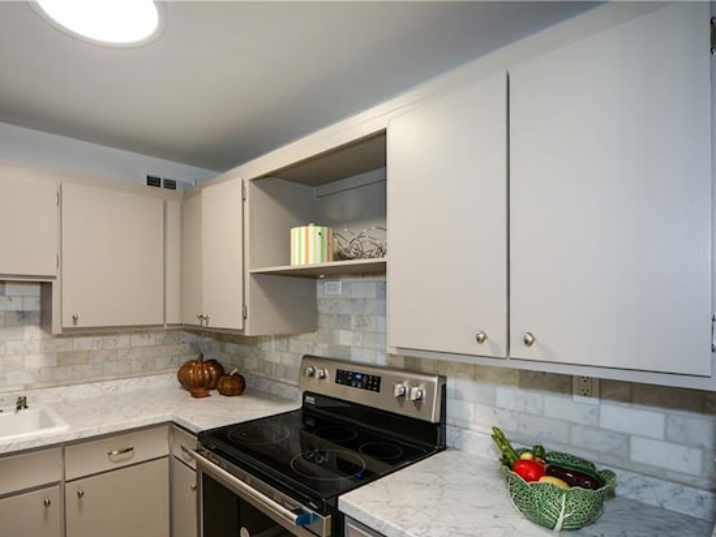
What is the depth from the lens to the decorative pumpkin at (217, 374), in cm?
252.4
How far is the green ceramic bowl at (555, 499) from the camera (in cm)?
99.7
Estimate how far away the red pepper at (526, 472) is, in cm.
112.2
